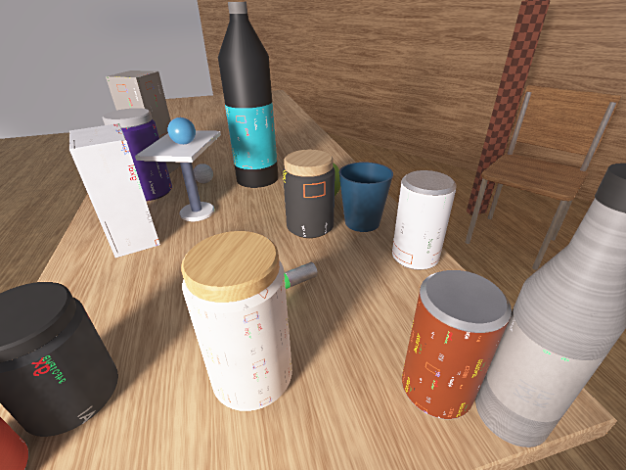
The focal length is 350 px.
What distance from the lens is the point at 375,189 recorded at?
19.89 inches

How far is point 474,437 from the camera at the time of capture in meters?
0.295

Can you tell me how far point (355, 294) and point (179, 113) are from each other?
1.031 meters

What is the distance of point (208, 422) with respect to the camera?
0.310 meters

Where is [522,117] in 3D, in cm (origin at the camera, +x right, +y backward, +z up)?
(120.3, -198.9, 67.0)

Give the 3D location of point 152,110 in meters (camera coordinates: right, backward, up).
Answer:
(-0.319, -0.687, 0.247)

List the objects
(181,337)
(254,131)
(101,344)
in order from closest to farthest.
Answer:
(101,344) → (181,337) → (254,131)

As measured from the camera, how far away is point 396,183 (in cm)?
285.6

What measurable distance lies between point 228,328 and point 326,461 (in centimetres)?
14.0

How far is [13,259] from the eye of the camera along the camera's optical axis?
208.6cm

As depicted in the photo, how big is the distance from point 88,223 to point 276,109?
0.786 m

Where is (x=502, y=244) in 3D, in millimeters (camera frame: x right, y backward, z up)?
(1162, -2129, -57)

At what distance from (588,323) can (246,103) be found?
1.853 feet

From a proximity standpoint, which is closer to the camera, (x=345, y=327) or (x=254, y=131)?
(x=345, y=327)

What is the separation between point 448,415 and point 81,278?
18.86 inches

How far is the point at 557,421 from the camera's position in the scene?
27.0cm

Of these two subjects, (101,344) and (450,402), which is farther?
(101,344)

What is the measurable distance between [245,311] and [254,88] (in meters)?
0.471

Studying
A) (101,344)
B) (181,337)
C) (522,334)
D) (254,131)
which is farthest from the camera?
(254,131)

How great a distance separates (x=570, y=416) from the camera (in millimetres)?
308

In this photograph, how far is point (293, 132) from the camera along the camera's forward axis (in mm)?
989

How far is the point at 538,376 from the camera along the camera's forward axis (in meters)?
0.244
